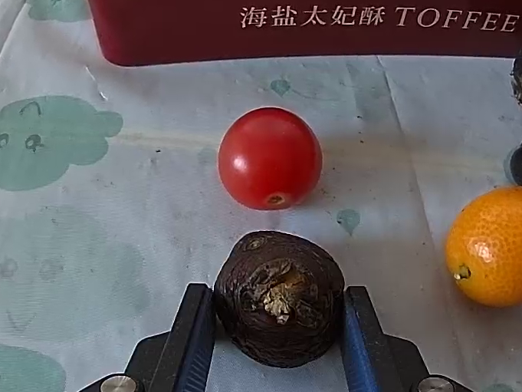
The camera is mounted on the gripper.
Does the wrinkled dark fruit near (278, 287) measure wider than 1 centimeter? (yes/no)

Yes

Is the 6.9 centimeters finger gap wide enough to fit the red tomato near (270, 159)? (yes/no)

Yes

To drag the red tomato near (270, 159) across to the wrinkled dark fruit near (278, 287), does it go up or down in the image?

Down

